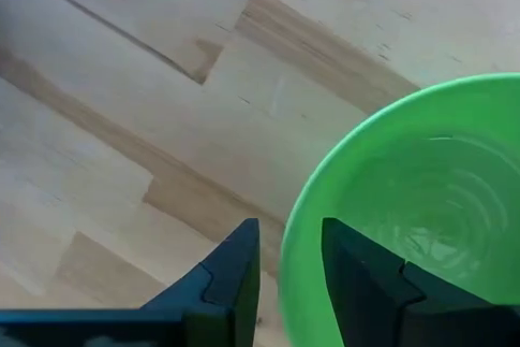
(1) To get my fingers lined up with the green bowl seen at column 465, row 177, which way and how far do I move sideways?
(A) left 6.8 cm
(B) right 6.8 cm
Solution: B
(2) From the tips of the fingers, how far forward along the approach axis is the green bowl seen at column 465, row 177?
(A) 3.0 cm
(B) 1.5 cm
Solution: A
